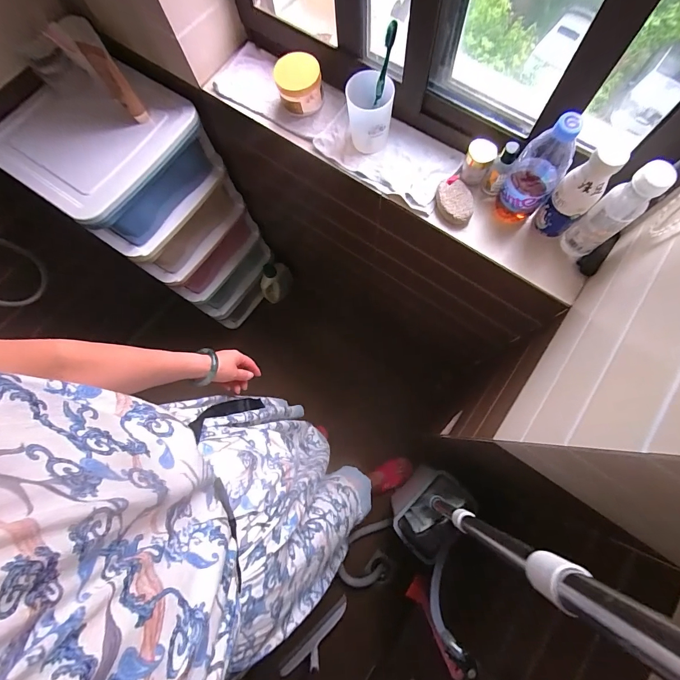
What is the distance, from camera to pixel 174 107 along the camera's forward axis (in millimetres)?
779

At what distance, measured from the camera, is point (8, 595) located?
6.91 inches

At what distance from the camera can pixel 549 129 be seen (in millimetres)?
448

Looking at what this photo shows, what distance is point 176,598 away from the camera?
25.3 cm

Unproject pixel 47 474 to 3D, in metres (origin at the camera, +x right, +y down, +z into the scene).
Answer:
(-0.174, 0.080, 0.225)

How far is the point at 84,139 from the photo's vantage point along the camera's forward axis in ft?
2.606

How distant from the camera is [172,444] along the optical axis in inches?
13.63

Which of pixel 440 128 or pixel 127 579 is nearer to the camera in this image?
pixel 127 579

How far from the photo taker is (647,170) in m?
0.411

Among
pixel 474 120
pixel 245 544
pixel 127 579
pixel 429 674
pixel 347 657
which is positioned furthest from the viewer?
pixel 347 657

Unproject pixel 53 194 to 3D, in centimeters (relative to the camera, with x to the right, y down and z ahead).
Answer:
(-56.0, -28.8, 72.0)

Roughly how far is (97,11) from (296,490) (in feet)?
3.225

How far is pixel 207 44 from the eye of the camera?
26.32 inches

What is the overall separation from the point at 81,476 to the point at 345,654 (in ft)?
4.957

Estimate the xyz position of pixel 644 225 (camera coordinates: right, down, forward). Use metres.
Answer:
(0.443, -0.166, 0.476)

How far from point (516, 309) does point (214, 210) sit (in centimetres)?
82.5

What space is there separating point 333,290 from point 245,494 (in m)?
1.134

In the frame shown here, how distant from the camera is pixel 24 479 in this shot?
21.3 cm

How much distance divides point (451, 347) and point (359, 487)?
74.4cm

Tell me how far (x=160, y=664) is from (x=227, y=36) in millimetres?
919

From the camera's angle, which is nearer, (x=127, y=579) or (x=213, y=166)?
(x=127, y=579)

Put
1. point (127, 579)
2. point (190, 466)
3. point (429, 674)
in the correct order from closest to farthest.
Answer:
1. point (127, 579)
2. point (190, 466)
3. point (429, 674)

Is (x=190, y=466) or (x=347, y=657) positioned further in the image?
(x=347, y=657)
